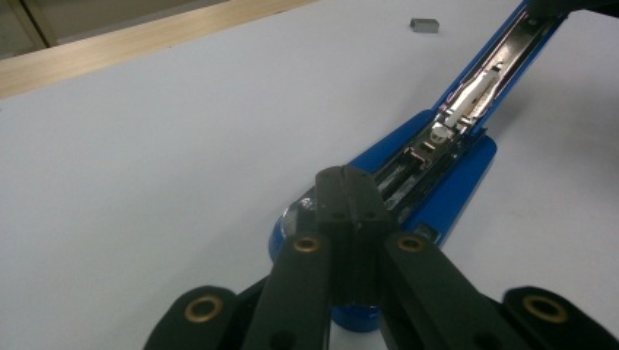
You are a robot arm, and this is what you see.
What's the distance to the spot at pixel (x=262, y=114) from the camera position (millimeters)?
194 mm.
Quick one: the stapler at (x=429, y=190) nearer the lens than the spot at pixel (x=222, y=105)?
Yes.
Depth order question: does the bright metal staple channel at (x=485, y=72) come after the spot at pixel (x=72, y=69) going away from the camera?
No.
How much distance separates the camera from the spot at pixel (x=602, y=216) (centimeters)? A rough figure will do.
I'd estimate 16 cm.
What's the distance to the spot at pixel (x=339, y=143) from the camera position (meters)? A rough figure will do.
Close to 0.18 m.
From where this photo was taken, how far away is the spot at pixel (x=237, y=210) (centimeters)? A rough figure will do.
I'd say 15 cm.
